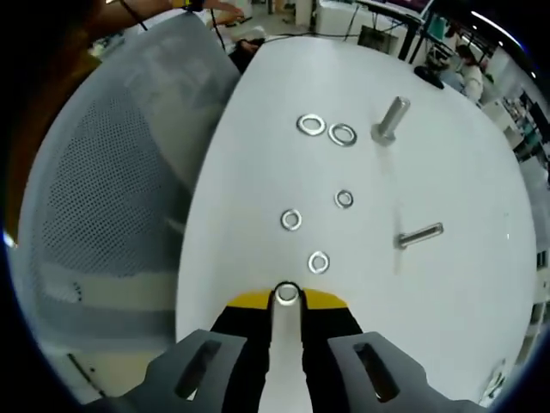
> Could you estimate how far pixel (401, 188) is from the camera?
0.171 m
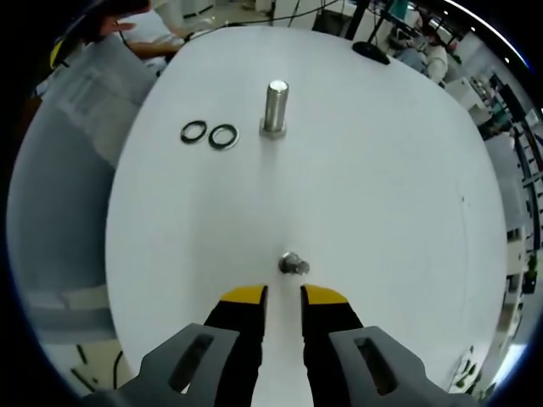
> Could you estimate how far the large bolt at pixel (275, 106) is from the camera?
0.148 m
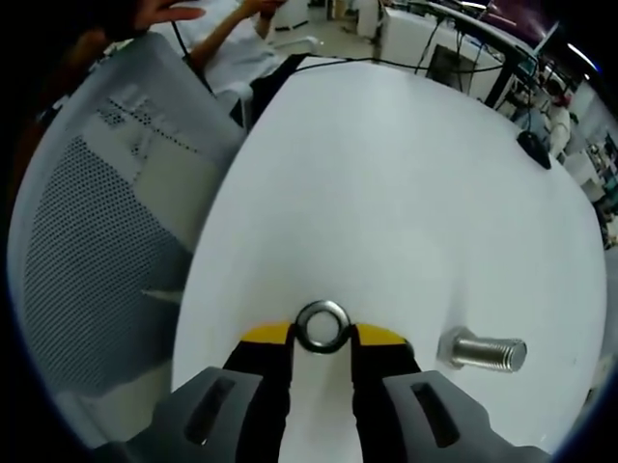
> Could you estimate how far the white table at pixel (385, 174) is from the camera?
0.163 m
